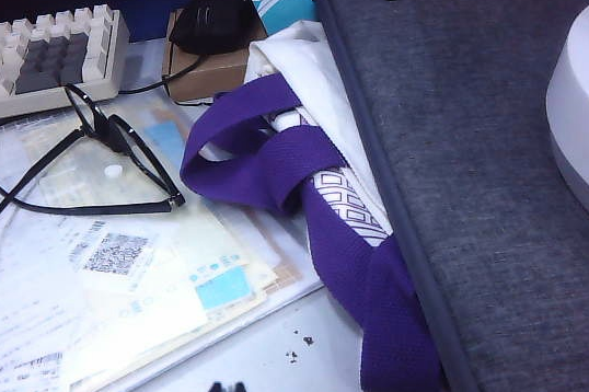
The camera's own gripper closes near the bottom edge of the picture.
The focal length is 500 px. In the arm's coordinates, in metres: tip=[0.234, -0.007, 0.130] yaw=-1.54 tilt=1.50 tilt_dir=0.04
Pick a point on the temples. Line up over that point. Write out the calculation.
Temples: pixel (60, 208)
Where the gripper would land: below the picture
Gap right in the picture ≈ -0.150 m
Gap up in the picture ≈ 0.201 m
Picture right, in the arm's axes = (cos(yaw), sin(yaw)) = (cos(-1.54), sin(-1.54)) = (0.031, -1.000)
Picture up, in the arm's axes = (-sin(yaw), cos(yaw)) = (1.000, 0.031)
Move = gap right × picture right + gap up × picture up = -0.150 × (0.031, -1.000) + 0.201 × (1.000, 0.031) = (0.196, 0.156) m
Target = tip + move = (0.234, -0.007) + (0.196, 0.156) = (0.430, 0.149) m
Length of the move = √(0.196² + 0.156²) = 0.251 m
Lined up to begin with (within 0.02 m)? 0.251 ≥ 0.02, so no
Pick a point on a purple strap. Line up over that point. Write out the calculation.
Purple strap: pixel (322, 216)
Where the gripper would land: below the picture
Gap right in the picture ≈ 0.019 m
Gap up in the picture ≈ 0.145 m
Picture right, in the arm's axes = (cos(yaw), sin(yaw)) = (cos(-1.54), sin(-1.54)) = (0.031, -1.000)
Picture up, in the arm's axes = (-sin(yaw), cos(yaw)) = (1.000, 0.031)
Move = gap right × picture right + gap up × picture up = 0.019 × (0.031, -1.000) + 0.145 × (1.000, 0.031) = (0.146, -0.015) m
Target = tip + move = (0.234, -0.007) + (0.146, -0.015) = (0.380, -0.022) m
Length of the move = √(0.146² + (-0.015)²) = 0.147 m
Lined up to begin with (within 0.02 m)? 0.147 ≥ 0.02, so no
